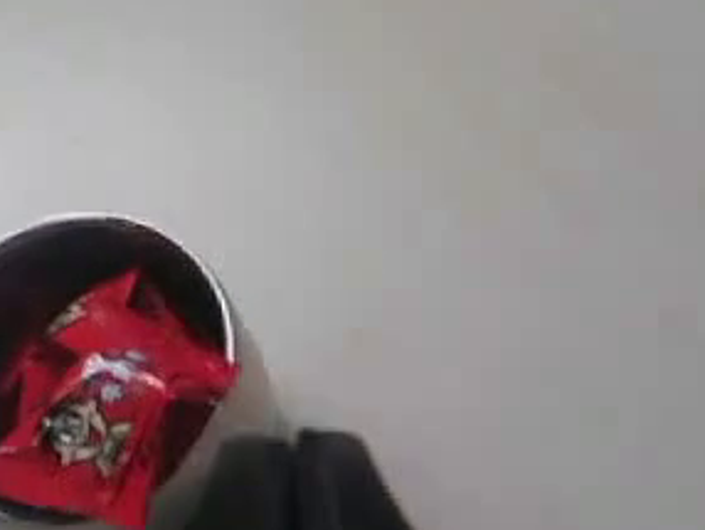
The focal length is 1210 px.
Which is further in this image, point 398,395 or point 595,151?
point 595,151

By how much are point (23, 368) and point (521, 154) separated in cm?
15.9

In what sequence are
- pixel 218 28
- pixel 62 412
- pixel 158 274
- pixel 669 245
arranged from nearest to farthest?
pixel 62 412, pixel 158 274, pixel 669 245, pixel 218 28

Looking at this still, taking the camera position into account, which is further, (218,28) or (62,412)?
(218,28)

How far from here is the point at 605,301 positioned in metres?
0.327

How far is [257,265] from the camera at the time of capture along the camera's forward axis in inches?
13.26

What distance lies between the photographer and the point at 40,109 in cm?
36.4

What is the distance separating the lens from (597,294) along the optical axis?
328mm

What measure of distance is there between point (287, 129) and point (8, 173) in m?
0.083

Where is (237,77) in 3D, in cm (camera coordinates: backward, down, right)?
(-36.5, -5.7, -3.5)

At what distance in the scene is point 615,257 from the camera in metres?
0.333

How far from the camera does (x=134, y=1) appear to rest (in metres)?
0.380

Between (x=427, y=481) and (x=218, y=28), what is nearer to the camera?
(x=427, y=481)

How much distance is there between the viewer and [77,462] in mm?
225

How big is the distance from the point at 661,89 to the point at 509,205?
5.9 centimetres

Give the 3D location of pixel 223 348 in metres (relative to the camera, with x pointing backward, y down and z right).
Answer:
(-0.246, 0.017, -0.026)

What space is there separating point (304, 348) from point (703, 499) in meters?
0.106

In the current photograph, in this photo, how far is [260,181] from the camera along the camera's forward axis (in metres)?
0.349

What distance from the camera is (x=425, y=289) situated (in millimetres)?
331

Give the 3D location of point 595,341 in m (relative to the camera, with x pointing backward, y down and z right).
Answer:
(-0.323, 0.020, 0.063)

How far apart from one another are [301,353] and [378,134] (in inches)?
2.81

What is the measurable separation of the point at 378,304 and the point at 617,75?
0.331 feet

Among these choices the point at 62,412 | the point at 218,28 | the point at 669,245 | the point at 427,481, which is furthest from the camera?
the point at 218,28
